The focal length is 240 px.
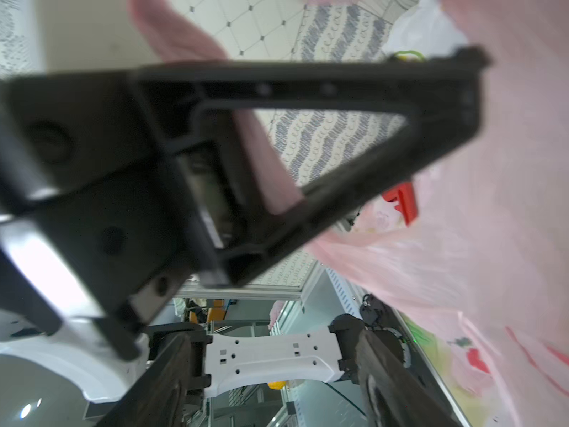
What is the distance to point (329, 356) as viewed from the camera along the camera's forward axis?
14.36 inches

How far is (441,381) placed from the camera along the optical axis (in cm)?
37.9

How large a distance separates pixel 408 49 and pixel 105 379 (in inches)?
20.86

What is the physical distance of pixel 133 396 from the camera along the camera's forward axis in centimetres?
6.3

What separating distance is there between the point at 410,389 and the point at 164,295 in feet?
0.250

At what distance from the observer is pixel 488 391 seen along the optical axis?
12.87 inches

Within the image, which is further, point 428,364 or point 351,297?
point 351,297

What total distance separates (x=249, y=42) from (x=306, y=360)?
0.471 metres

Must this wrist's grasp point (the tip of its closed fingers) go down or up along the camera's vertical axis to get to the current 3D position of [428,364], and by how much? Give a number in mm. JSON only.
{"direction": "down", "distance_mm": 174}

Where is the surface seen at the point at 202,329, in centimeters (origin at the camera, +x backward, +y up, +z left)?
(-34.4, -15.7, 12.0)

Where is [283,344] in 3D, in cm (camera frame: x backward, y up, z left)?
(-36.0, -18.2, 0.3)

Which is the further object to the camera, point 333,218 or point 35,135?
point 333,218

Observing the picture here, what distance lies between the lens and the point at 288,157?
1.713 feet

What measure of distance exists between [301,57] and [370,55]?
0.133 metres

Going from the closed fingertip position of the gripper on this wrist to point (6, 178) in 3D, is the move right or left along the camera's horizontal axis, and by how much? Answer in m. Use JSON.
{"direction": "left", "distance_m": 0.050}

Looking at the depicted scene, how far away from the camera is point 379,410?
0.082 m

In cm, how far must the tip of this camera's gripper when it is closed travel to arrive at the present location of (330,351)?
31.8

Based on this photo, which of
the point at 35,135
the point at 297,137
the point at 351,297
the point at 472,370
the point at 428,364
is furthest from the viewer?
the point at 351,297

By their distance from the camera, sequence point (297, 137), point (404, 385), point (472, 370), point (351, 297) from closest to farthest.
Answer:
point (404, 385)
point (472, 370)
point (297, 137)
point (351, 297)

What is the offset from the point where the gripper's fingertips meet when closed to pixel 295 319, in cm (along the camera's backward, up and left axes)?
(-72.1, -28.2, -4.0)

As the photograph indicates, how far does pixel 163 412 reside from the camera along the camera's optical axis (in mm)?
74

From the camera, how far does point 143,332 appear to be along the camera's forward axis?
6.9 centimetres

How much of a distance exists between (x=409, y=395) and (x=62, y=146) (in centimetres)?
9.9

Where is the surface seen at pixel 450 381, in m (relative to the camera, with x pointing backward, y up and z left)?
(-0.368, -0.228, -0.241)

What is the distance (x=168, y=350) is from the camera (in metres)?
0.080

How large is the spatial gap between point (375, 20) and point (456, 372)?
1.757ft

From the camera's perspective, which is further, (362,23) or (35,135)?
(362,23)
